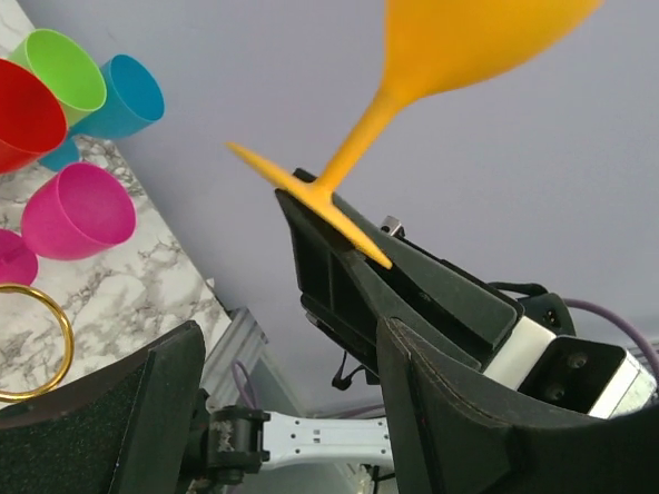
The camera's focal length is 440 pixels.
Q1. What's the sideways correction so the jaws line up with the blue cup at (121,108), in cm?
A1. 20.0 cm left to line up with the blue cup at (121,108).

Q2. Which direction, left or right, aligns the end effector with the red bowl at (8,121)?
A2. Left, as far as I can tell.

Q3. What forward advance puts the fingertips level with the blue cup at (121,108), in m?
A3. The blue cup at (121,108): 0.370 m.

